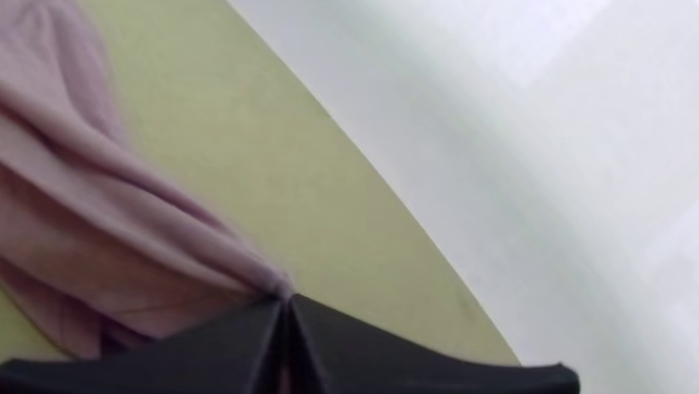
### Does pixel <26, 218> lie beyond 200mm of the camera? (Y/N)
N

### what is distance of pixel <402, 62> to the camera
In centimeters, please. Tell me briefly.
The distance from the camera to pixel <402, 62> is 57.0cm.

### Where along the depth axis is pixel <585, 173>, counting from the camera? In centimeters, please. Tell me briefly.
The distance from the camera to pixel <585, 173> is 48.5cm.

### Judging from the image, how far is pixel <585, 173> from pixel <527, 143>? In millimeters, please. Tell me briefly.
Pixel <585, 173> and pixel <527, 143> sit about 90mm from each other.

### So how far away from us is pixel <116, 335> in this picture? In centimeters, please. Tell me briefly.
The estimated depth of pixel <116, 335> from the camera is 15.0cm.

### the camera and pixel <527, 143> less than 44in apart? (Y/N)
Y

